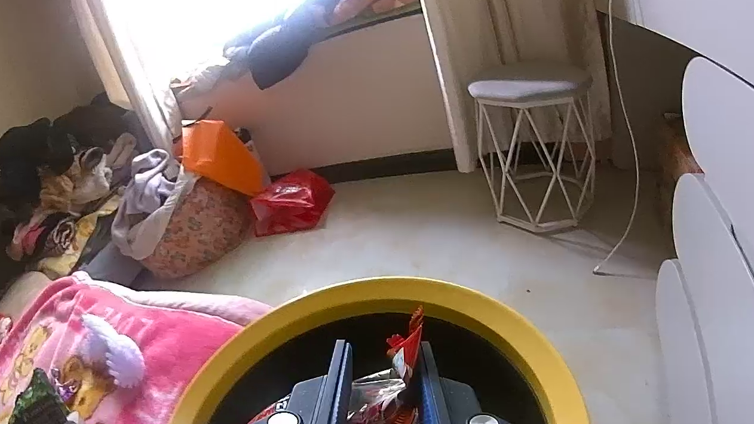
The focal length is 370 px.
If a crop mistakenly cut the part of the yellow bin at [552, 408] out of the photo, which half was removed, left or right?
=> Right.
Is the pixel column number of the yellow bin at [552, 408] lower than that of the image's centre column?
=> No.
